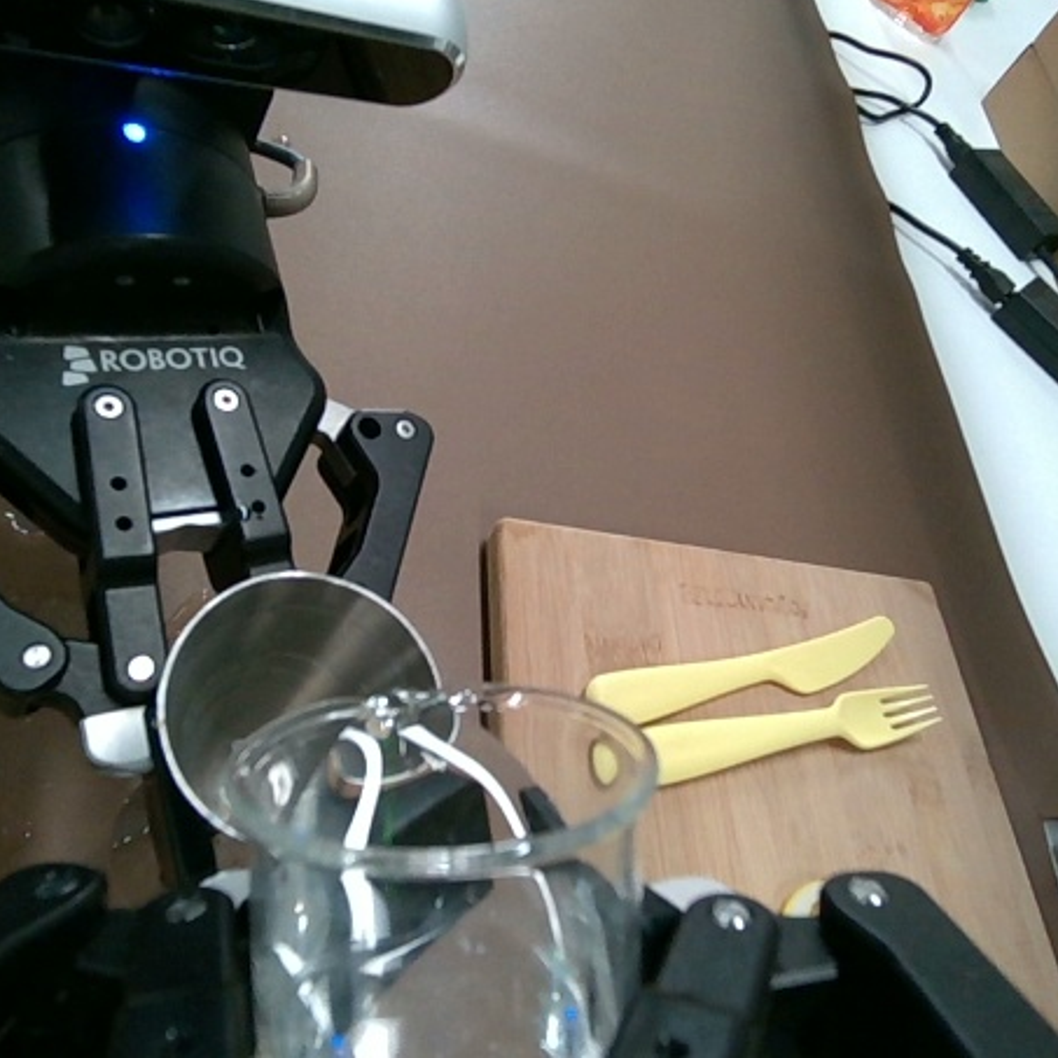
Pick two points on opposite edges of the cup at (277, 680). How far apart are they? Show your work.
True size ≈ 4.9 cm
Opposite edges: (167, 764), (383, 601)
Apparent size = √((383 − 167)² + (764 − 601)²) = 271 px
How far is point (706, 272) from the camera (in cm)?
56.5
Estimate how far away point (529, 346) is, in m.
0.468
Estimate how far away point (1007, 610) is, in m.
0.505
